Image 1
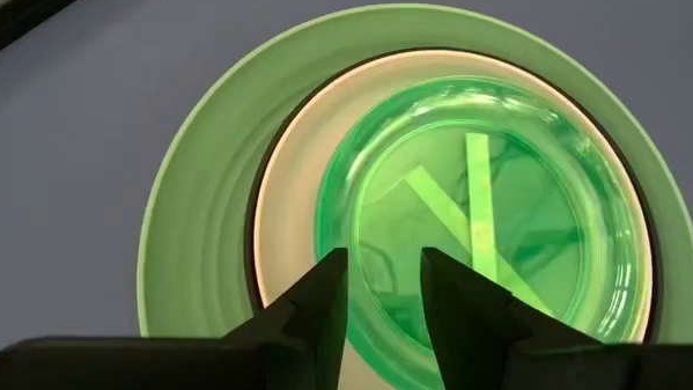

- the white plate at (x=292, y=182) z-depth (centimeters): 17.6
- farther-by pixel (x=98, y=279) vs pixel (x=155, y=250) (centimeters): 2.5
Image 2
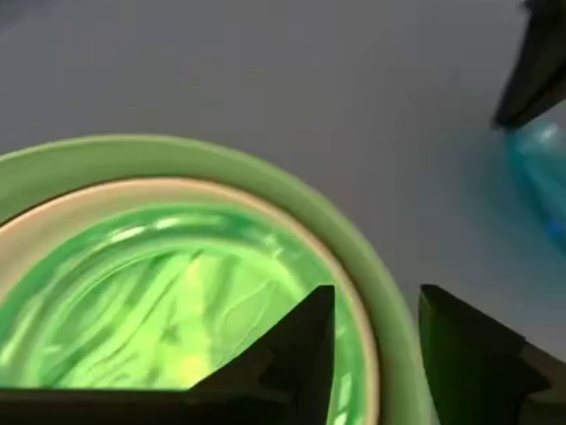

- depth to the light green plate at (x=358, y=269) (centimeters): 22.9
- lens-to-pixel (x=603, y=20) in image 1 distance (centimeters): 26.3
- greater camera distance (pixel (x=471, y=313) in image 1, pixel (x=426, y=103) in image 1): pixel (x=426, y=103) in image 1
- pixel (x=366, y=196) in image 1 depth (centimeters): 18.4
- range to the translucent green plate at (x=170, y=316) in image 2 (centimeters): 21.3
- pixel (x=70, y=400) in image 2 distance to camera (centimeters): 3.7
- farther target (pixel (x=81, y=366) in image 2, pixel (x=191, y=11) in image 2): pixel (x=191, y=11) in image 2
